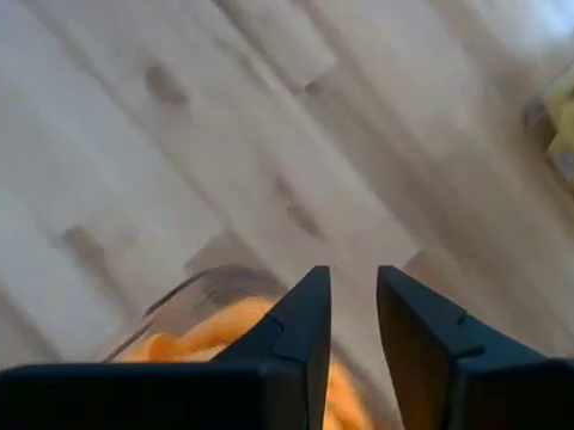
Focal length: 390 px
vertical distance from gripper axis to the orange microfiber towel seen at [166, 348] (gripper frame) (meters)? Positive means up. -> -0.089
What lateral offset do the fingertips have to make up to be aligned with the orange microfiber towel (meters)? Use signs: + is left. -> 0.097
Still short of the orange microfiber towel after the jaws advance 0.048 meters straight ahead? Yes or no? -> Yes.
